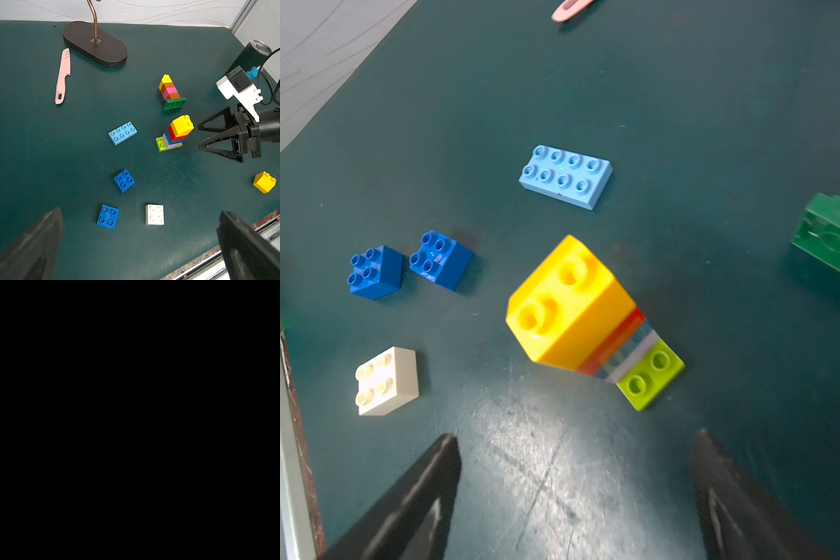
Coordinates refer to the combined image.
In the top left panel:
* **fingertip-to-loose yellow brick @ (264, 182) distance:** 43.1 cm
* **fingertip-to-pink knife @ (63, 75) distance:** 44.6 cm
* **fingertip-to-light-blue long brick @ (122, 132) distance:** 30.6 cm
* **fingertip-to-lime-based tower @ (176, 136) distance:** 26.6 cm
